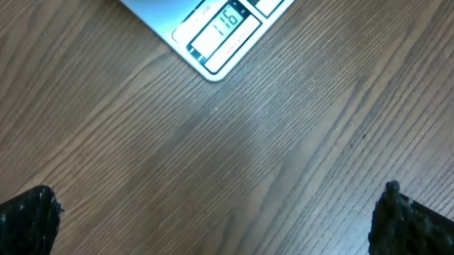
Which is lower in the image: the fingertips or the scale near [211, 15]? The fingertips.
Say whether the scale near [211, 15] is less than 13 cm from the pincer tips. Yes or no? No.
